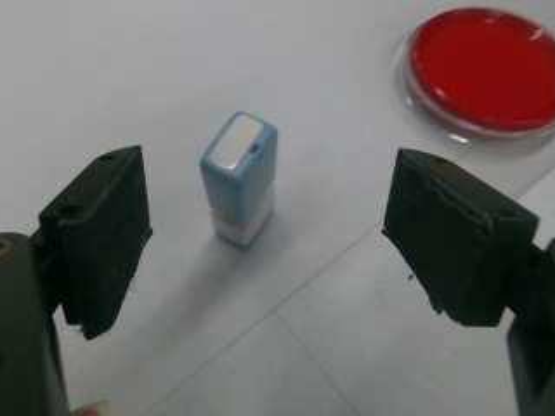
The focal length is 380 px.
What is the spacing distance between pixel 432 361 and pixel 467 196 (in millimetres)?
82

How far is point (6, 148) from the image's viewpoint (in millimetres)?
161

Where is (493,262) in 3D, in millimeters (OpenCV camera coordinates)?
(44, 11, 81)

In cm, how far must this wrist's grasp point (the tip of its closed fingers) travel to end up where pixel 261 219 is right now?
3.9

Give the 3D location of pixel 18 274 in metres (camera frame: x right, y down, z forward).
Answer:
(-0.045, 0.012, 0.061)

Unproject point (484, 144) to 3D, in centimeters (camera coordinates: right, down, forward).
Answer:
(9.6, -2.9, 18.3)

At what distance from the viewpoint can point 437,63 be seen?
0.612ft

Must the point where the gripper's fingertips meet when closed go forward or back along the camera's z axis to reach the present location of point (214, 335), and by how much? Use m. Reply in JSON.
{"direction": "forward", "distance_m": 0.029}

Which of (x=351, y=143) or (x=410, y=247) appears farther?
(x=351, y=143)

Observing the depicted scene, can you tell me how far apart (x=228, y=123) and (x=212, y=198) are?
25 mm

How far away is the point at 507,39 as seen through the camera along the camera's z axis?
19.7cm

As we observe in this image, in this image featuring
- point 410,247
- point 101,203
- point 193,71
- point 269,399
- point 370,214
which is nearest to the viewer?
point 101,203

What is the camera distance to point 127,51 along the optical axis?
0.192 m

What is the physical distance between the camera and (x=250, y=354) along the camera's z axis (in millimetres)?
135

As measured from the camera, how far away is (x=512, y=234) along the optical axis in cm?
7.8

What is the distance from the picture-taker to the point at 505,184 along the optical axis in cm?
17.7

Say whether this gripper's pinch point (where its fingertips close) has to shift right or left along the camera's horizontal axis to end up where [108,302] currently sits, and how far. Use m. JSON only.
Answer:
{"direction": "left", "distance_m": 0.032}

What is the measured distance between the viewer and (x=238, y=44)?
0.655ft

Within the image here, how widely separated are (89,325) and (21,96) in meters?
0.153

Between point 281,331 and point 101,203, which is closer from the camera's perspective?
point 101,203

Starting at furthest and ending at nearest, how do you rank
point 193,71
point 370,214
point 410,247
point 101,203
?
1. point 193,71
2. point 370,214
3. point 410,247
4. point 101,203

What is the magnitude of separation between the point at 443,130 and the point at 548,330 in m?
0.130

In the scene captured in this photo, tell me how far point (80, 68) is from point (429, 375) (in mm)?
208

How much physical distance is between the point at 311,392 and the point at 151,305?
0.215 ft

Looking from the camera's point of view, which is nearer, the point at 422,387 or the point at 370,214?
the point at 422,387

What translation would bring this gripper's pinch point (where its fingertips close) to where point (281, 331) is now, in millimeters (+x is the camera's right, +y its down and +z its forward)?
(7, 51, 32)

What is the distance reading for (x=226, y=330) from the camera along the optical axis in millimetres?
138
